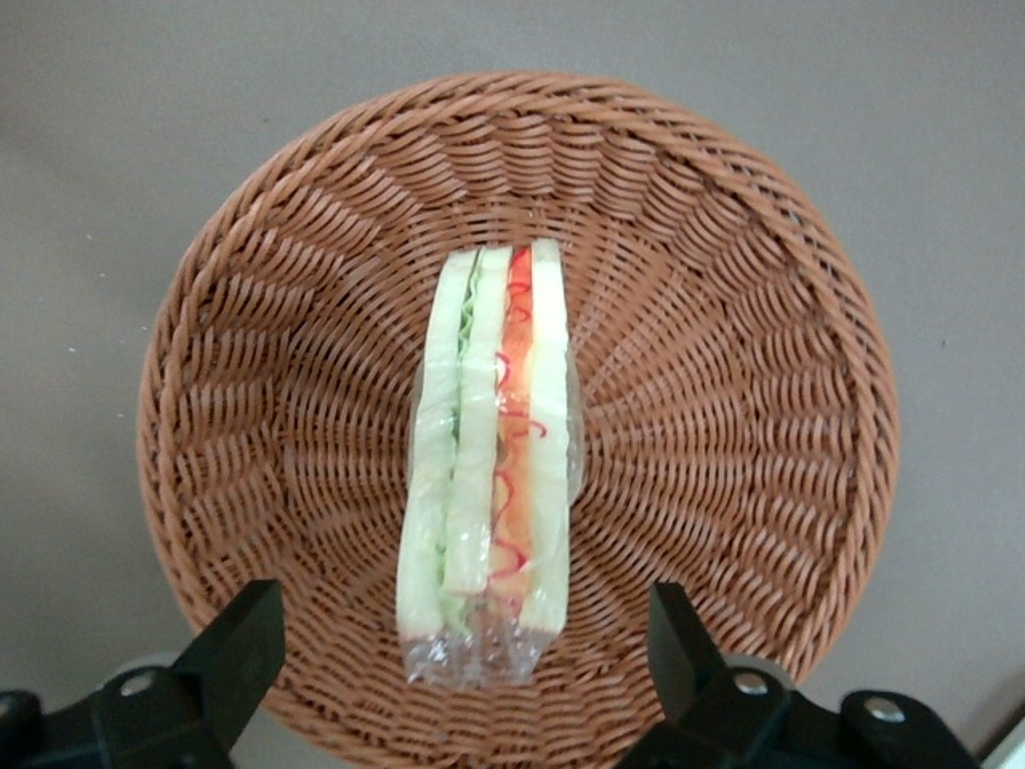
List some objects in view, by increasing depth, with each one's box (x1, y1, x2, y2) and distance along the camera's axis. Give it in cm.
wrapped sandwich: [397, 240, 581, 686]; 19.0 cm
brown wicker basket: [138, 72, 898, 767]; 27.9 cm

